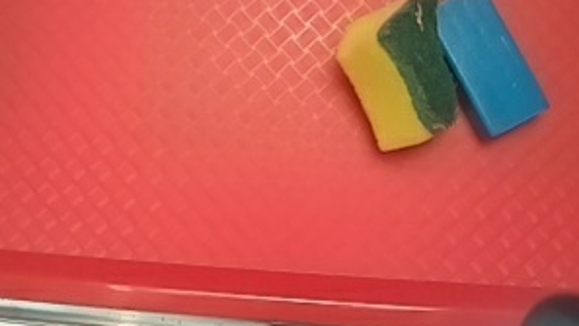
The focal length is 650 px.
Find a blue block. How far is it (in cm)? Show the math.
Position in the image: (492, 59)
Opposite edges: (455, 76), (517, 45)
Apparent size = √((517 - 455)² + (76 - 45)²) = 69 px
True size ≈ 3.0 cm
Depth = focal length · true size / apparent size = 650 · 3.0 / 69 = 28.3 cm
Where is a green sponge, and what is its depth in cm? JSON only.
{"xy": [398, 71], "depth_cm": 24.6}
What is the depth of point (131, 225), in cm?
28.4
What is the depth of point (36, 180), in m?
0.287
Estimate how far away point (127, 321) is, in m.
0.281
